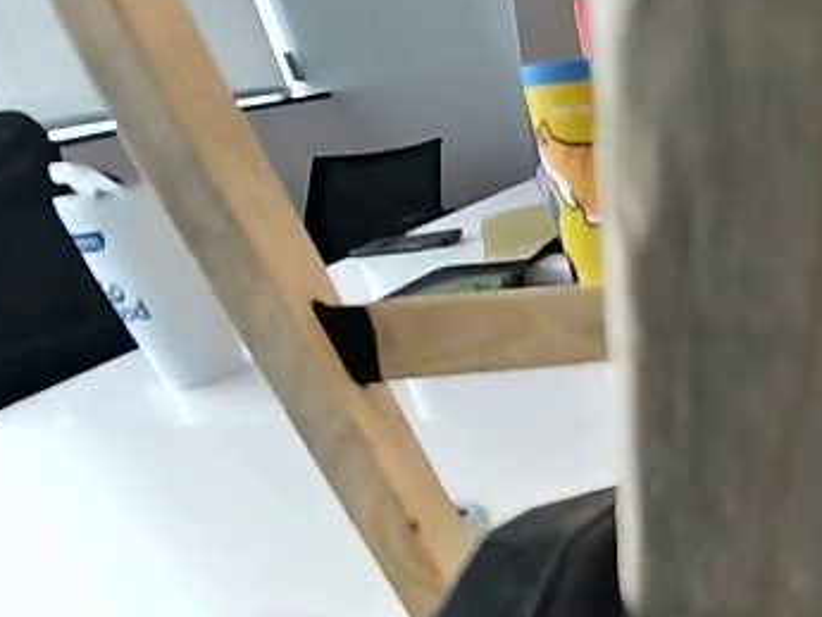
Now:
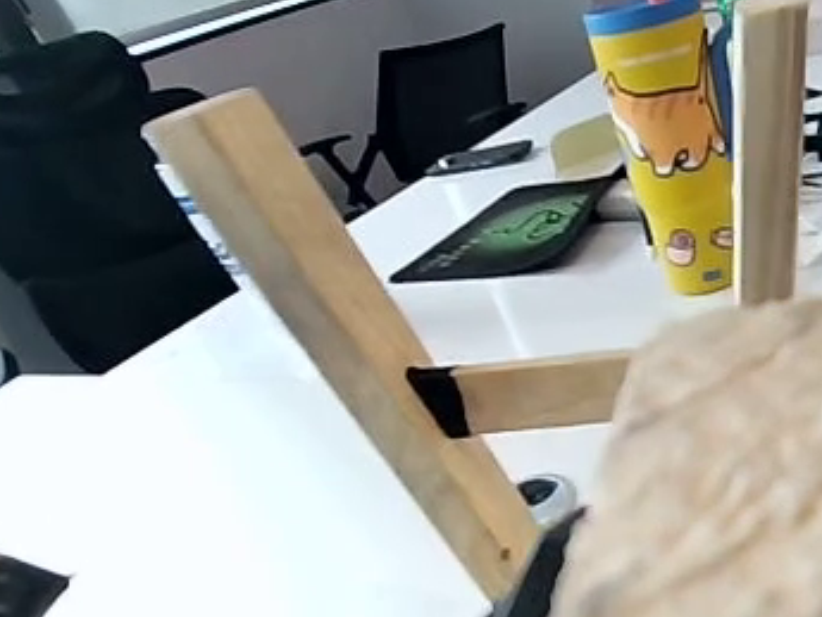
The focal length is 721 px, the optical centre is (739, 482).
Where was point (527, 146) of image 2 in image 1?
[457, 234]
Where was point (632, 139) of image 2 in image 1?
[564, 188]
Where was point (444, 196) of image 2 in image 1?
[365, 275]
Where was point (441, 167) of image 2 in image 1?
[366, 250]
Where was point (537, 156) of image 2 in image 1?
[467, 242]
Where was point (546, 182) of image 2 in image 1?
[474, 262]
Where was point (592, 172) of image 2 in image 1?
[521, 254]
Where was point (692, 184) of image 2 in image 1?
hidden
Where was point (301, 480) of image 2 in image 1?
[171, 515]
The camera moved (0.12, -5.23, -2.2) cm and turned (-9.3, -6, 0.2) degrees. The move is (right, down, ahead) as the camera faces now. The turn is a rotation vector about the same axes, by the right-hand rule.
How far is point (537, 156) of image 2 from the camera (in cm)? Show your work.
Match in image 1: (467, 242)
Lens distortion: small
Without the rotation = (467, 242) rotated by (9.3, 6, -0.2) degrees = (534, 115)
Disparity in y = 115 - 156 = -41 px
Pixels from centre = 115 - 482 = -367 px
Depth = (focal length * move down - pixels from centre * move ahead) / disparity = (721 * (-5.23) - (-367) * (-2.2)) / (-41) = (-3770.83 - 807.4) / (-41) = -4578.23 / (-41) = 111.7 cm
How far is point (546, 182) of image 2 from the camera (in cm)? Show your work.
Match in image 1: (474, 262)
Lens distortion: small
Without the rotation = (474, 262) rotated by (9.3, 6, -0.2) degrees = (542, 137)
Disparity in y = 137 - 182 = -45 px
Pixels from centre = 137 - 482 = -345 px
Depth = (focal length * move down - pixels from centre * move ahead) / disparity = (721 * (-5.23) - (-345) * (-2.2)) / (-45) = (-3770.83 - 759) / (-45) = -4529.83 / (-45) = 100.7 cm
